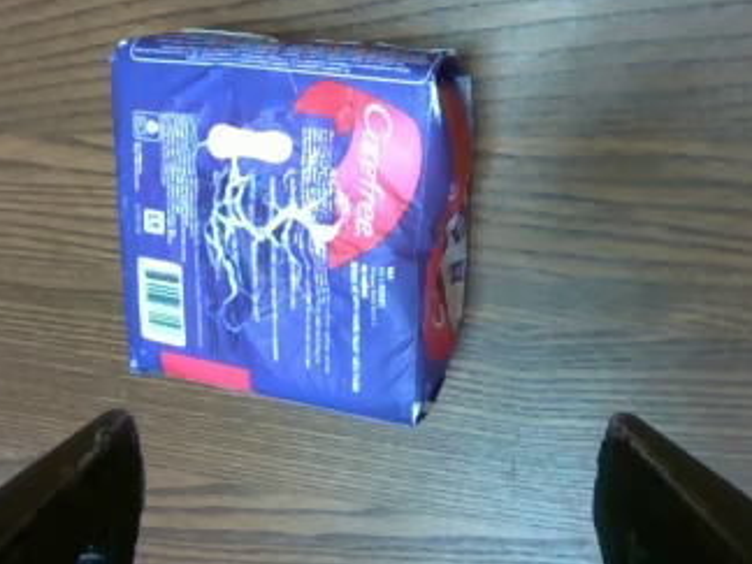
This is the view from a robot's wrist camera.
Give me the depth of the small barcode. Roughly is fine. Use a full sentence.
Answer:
The depth at the small barcode is 27 centimeters.
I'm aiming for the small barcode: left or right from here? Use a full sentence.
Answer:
Compared with the jaws, the small barcode is off to the left.
